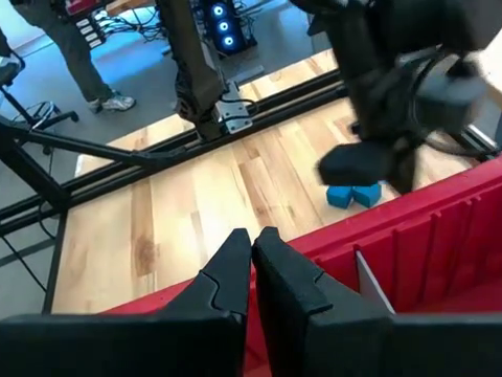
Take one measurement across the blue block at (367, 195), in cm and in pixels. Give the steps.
Real size ~ 3.8 cm
Edge pixels: (353, 198), (380, 194)
Apparent size = sqrt((380 - 353)**2 + (198 - 194)**2) = 27 px
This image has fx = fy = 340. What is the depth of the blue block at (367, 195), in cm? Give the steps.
Distance from the camera = focal length * real size / apparent size = 340 * 3.8 / 27 = 47.9 cm
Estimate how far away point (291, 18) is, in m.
2.833
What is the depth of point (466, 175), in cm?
26.2
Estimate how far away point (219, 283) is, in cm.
6.9
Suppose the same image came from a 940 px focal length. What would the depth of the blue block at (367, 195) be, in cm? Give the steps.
Distance from the camera = focal length * real size / apparent size = 940 * 3.8 / 27 = 132.3 cm
